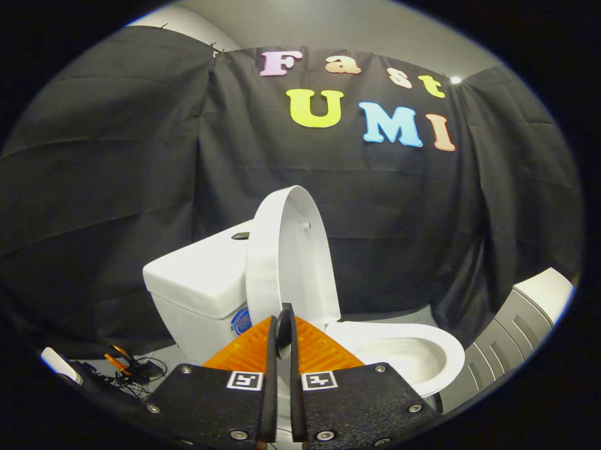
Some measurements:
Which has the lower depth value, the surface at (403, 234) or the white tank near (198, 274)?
The nearer one is the white tank near (198, 274).
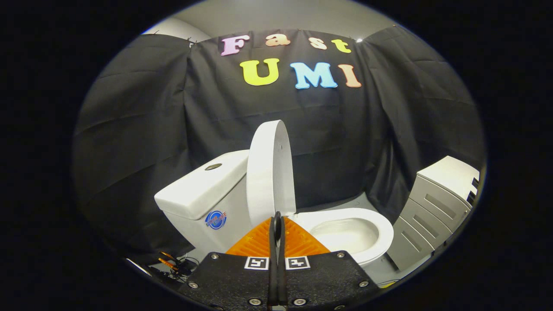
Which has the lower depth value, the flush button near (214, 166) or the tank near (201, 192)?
The nearer one is the tank.
